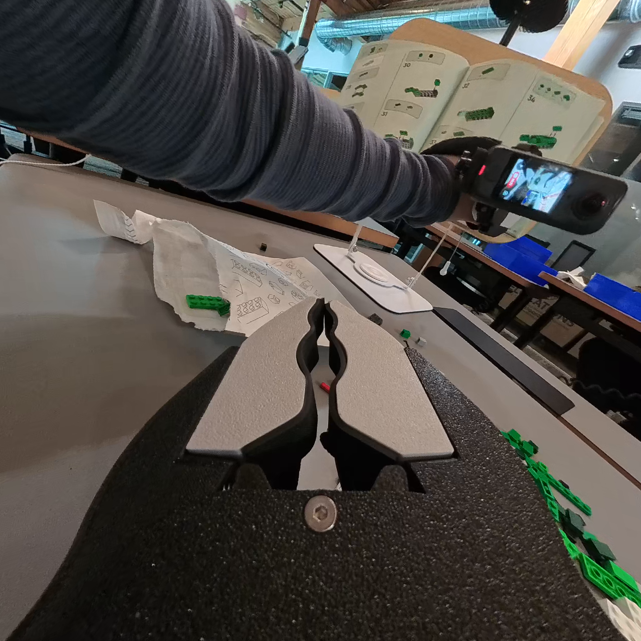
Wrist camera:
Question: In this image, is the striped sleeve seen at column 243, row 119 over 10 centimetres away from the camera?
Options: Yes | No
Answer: Yes

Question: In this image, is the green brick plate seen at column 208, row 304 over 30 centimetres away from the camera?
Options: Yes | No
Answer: No

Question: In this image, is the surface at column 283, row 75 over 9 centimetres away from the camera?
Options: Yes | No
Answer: Yes

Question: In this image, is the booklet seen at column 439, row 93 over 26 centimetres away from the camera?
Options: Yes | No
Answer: Yes

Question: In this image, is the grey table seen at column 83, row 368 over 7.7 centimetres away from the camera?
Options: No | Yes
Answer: Yes

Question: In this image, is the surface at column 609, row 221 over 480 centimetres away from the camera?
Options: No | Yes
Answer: No

